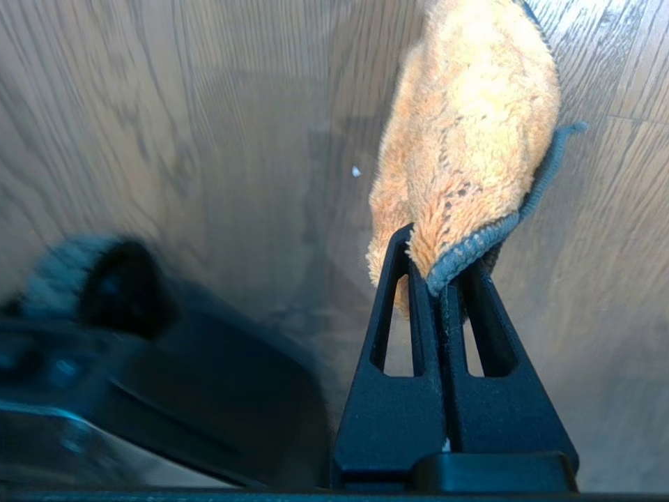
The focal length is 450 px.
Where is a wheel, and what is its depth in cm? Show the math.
Location: (95, 286)
Opposite edges: (35, 270), (167, 292)
Apparent size = √((167 − 35)² + (292 − 270)²) = 134 px
Real size ≈ 15.0 cm
Distance = focal length × real size / apparent size = 450 × 15.0 / 134 = 50.4 cm
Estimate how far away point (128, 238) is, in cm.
54.0
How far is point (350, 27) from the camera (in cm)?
40.6
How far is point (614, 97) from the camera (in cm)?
43.1
